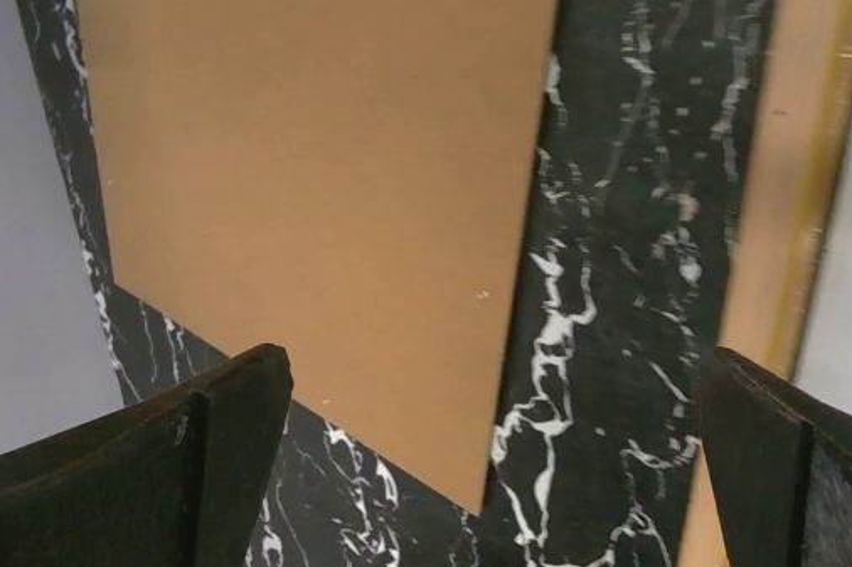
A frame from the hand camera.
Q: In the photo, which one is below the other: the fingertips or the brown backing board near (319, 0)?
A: The fingertips.
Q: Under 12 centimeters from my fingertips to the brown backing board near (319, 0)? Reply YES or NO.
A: NO.
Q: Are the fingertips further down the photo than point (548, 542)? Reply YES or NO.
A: NO.
